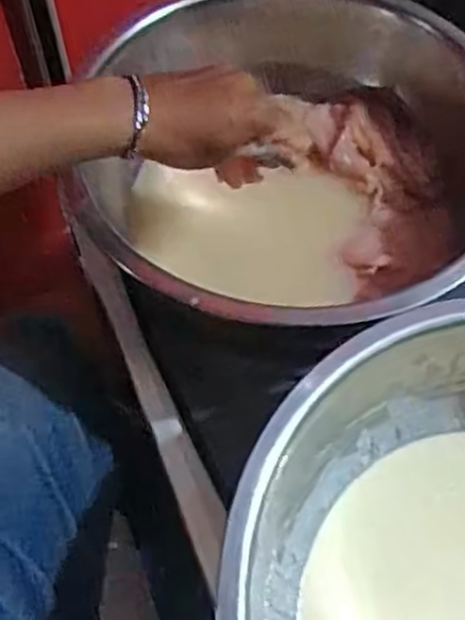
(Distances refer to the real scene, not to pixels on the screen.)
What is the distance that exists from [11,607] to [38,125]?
30.5 cm

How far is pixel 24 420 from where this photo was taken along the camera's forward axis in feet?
1.920

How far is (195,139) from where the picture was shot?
51.5 cm

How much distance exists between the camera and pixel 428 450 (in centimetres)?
55.9

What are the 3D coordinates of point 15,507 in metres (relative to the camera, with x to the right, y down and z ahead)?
(-0.147, 0.133, 0.548)

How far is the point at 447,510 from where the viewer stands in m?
0.540

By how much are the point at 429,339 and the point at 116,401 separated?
0.264 meters

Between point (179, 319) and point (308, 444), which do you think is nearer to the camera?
point (308, 444)

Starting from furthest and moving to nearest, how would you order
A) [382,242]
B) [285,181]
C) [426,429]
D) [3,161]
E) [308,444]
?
[285,181] > [382,242] > [426,429] > [308,444] > [3,161]

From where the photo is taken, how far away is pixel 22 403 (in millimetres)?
591

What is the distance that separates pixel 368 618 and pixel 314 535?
6.1cm

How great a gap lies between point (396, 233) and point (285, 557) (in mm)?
289

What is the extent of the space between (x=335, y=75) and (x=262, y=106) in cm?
19.7

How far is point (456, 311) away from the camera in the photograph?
0.488 metres

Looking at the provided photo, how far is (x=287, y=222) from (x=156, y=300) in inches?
9.73

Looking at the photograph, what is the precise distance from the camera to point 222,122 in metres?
0.515

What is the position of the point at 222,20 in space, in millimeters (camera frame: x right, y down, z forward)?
(-11, -277, 707)

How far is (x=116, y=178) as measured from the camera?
0.657 meters

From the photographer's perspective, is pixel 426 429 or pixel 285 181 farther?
pixel 285 181

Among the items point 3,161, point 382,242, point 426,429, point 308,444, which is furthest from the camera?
point 382,242

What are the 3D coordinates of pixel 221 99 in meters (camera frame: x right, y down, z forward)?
(-0.008, -0.143, 0.505)

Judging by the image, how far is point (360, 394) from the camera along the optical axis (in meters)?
0.526

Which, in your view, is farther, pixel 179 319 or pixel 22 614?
pixel 179 319
